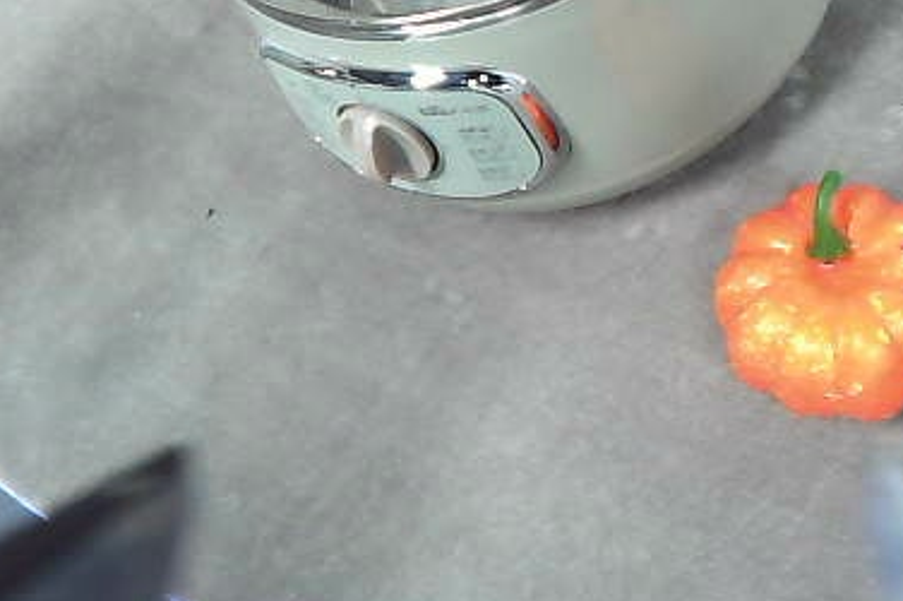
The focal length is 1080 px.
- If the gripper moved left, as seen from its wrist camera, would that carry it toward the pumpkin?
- no
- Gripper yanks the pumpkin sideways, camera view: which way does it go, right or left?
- left
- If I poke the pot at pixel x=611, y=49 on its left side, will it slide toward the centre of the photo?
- no
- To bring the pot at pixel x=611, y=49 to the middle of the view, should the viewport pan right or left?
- right
